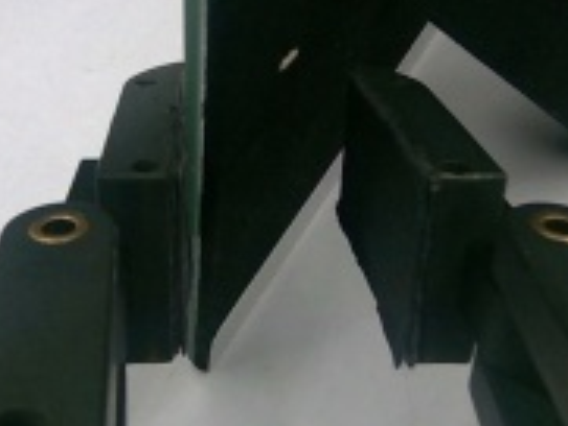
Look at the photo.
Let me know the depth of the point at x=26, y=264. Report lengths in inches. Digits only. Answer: 2.6
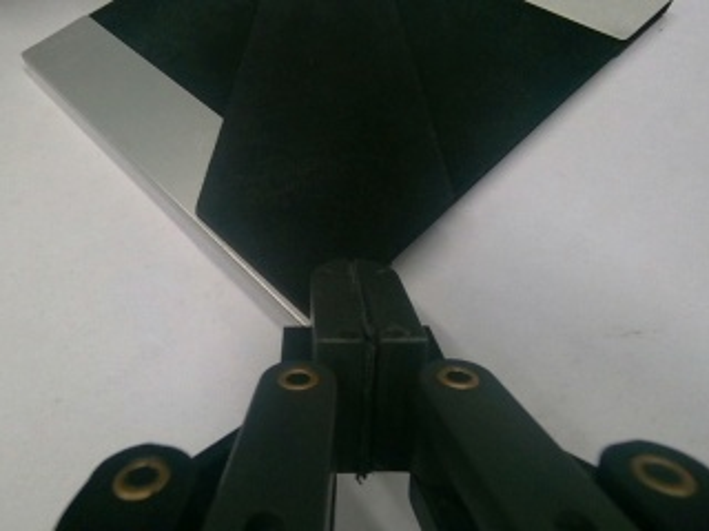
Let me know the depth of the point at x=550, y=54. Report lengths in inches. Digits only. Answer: 6.1
